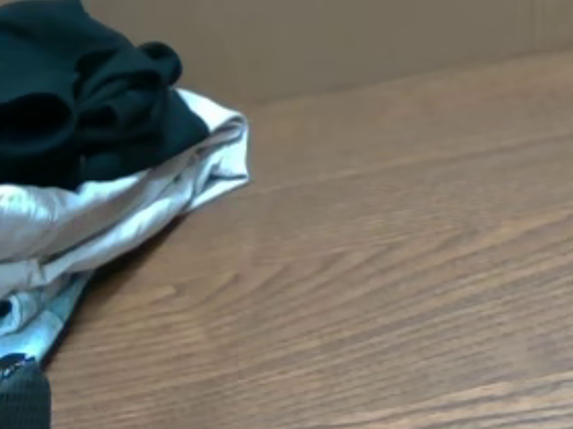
Estimate the camera's range to the spot at (487, 95). In inches, please.
Roughly 21.4 in from the viewpoint.
Estimate the camera's range to the spot at (274, 327). In inches, please.
Roughly 14.4 in from the viewpoint.
Estimate the camera's range to the spot at (163, 7). In inches, please.
Roughly 22.1 in from the viewpoint.
Estimate the camera's range to the spot at (111, 230). In inches, please.
Roughly 15.9 in from the viewpoint.
Estimate the camera's range to the spot at (187, 208). In inches, please.
Roughly 18.8 in from the viewpoint.
Estimate the camera's range to the spot at (526, 214). In inches, please.
Roughly 15.8 in from the viewpoint.
Looking at this photo, what's the depth of the spot at (331, 46)? In inches, please.
Its depth is about 23.1 in.
